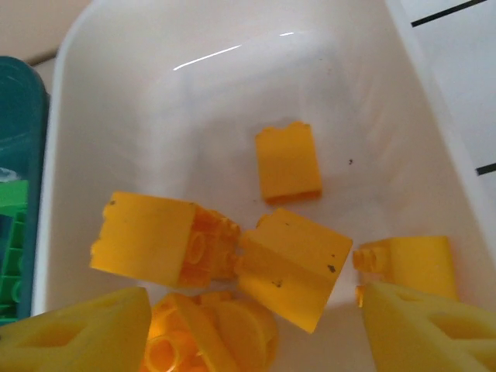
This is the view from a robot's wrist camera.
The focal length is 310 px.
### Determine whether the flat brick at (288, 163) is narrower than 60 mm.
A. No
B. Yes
B

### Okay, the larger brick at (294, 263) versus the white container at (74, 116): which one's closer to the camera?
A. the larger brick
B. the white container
A

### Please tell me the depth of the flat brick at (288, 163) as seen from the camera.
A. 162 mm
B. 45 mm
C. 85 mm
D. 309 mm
A

